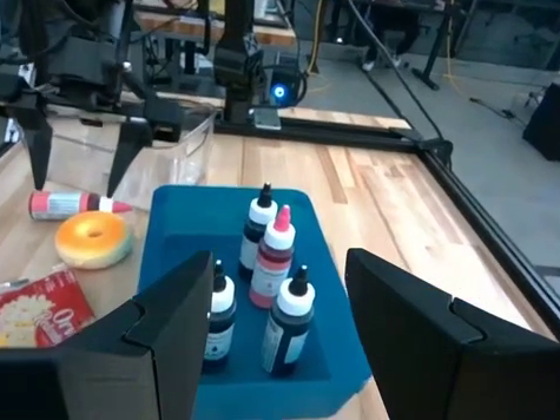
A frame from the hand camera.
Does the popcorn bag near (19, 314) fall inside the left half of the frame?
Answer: yes
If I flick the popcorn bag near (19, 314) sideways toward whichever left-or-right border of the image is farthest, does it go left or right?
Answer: right
